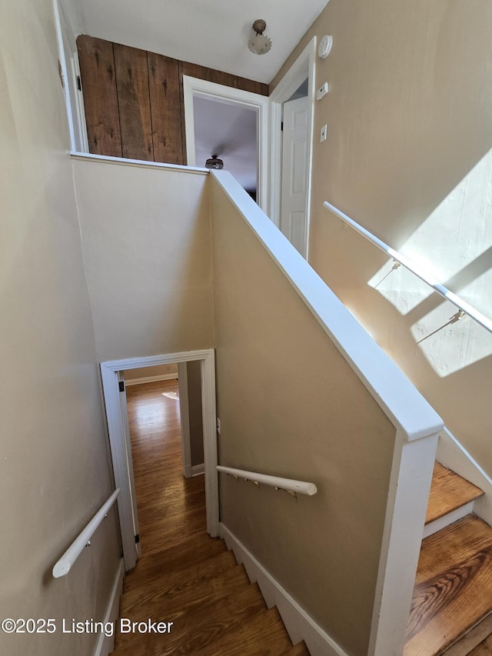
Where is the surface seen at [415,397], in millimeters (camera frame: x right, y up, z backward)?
(448, -185, -725)

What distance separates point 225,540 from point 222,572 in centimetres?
43

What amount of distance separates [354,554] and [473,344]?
1.06 meters

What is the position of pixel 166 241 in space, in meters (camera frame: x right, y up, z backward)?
(-0.53, 0.57, -1.82)

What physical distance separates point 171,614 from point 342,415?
1807 mm

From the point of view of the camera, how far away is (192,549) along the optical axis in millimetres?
2383

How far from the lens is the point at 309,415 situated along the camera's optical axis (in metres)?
1.01

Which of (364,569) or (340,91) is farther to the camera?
(340,91)

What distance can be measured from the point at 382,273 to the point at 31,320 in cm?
177

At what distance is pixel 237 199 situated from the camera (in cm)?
149

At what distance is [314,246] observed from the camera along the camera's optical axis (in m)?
2.36

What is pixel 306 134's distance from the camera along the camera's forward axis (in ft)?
8.46

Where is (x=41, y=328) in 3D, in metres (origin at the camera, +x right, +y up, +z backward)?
(-0.66, 0.00, -0.89)

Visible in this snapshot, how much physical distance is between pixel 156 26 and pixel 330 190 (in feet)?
6.27

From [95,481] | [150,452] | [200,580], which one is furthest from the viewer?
[150,452]

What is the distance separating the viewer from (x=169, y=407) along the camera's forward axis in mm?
4820

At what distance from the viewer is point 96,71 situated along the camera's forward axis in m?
2.31

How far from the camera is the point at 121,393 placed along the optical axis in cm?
207

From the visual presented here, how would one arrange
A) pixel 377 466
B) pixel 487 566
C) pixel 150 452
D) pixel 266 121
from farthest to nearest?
pixel 150 452 → pixel 266 121 → pixel 487 566 → pixel 377 466

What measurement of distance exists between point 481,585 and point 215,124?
4528mm

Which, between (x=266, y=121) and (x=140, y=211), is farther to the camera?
(x=266, y=121)

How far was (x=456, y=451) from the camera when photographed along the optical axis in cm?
140

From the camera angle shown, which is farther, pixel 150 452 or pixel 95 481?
pixel 150 452
